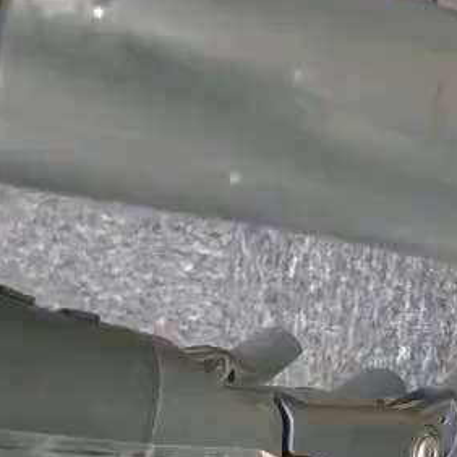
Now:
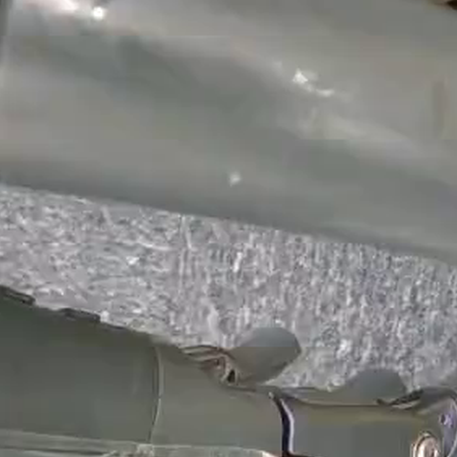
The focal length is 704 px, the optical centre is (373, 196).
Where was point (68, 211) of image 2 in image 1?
[125, 218]
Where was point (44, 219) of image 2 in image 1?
[101, 227]
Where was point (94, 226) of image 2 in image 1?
[150, 232]
